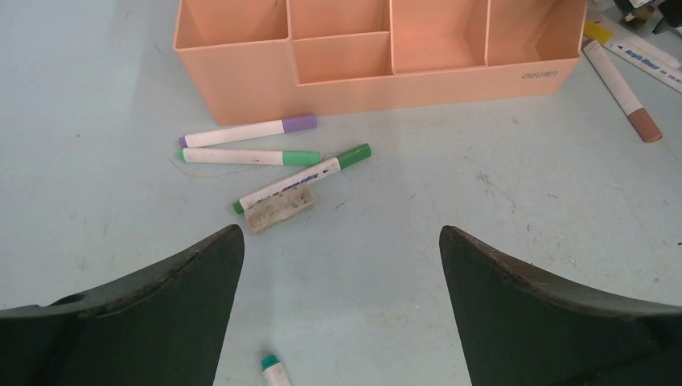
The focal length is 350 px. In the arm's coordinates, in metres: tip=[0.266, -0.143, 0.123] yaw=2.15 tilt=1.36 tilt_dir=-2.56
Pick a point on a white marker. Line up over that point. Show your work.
White marker: pixel (289, 125)
Going straight down, the gripper lands at: (342, 291)
Offset right in the image ~ -0.046 m
Offset up in the image ~ 0.144 m
Image right, in the arm's axes = (cos(yaw), sin(yaw)) = (cos(2.15), sin(2.15)) = (-0.547, 0.837)
Image up, in the arm's axes = (-sin(yaw), cos(yaw)) = (-0.837, -0.547)
Move = offset right * image right + offset up * image up = -0.046 * (-0.547, 0.837) + 0.144 * (-0.837, -0.547) = (-0.095, -0.117) m
Target = tip + move = (0.266, -0.143) + (-0.095, -0.117) = (0.171, -0.260) m
Distance to move = sqrt((-0.095)**2 + (-0.117)**2) = 0.151 m
Already lined up (within 0.02 m)? 0.151 >= 0.02, so no
